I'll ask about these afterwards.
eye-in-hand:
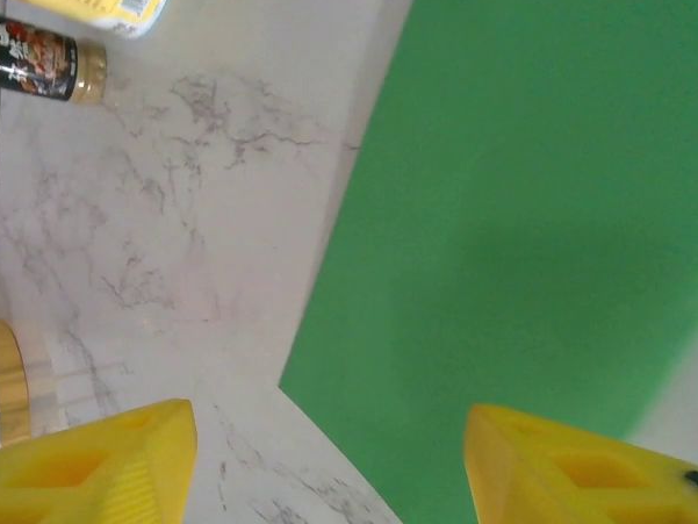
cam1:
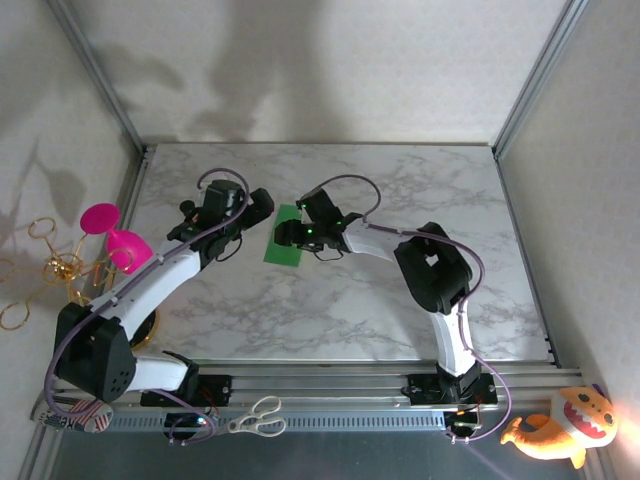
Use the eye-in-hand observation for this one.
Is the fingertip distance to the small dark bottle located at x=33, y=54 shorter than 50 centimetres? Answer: Yes
